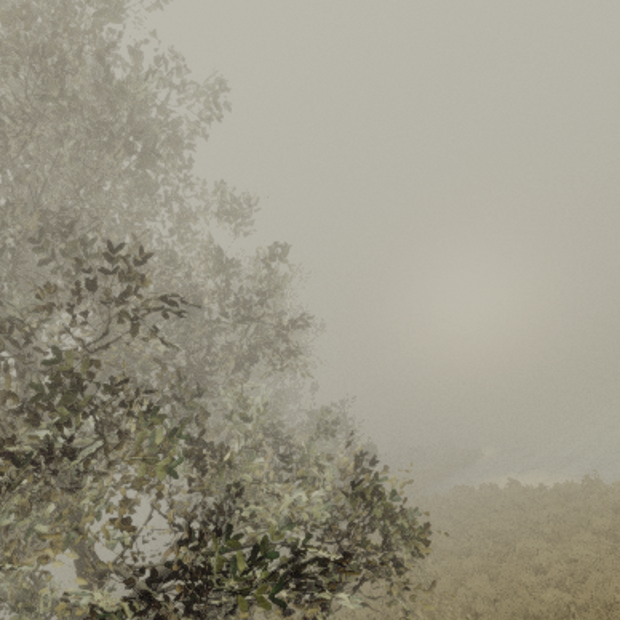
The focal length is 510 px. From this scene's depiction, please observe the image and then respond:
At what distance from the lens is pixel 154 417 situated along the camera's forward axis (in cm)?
460

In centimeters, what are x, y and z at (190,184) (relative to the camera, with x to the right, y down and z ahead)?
(-262, -267, 1115)

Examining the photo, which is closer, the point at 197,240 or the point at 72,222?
the point at 72,222

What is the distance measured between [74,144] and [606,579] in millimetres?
13807

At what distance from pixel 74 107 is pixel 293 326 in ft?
20.4

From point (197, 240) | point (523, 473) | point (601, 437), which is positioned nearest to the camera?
point (197, 240)

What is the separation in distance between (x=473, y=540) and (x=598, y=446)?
15334mm

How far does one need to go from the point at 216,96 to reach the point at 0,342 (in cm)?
675

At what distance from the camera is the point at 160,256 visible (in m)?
11.8

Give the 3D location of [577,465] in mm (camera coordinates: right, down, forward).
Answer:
(12859, 7701, 25623)

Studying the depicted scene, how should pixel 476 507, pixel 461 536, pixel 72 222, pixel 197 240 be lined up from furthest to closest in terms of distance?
pixel 476 507
pixel 461 536
pixel 197 240
pixel 72 222

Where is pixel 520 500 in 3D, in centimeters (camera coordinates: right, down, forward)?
(832, 775, 2079)

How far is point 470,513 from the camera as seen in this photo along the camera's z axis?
20804 millimetres

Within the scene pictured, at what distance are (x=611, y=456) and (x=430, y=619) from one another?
17.7m

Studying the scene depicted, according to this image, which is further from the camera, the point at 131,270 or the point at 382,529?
the point at 382,529

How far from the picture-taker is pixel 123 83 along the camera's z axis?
8.06 m

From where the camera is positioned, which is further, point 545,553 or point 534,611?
point 545,553

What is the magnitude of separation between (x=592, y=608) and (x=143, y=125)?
42.5ft
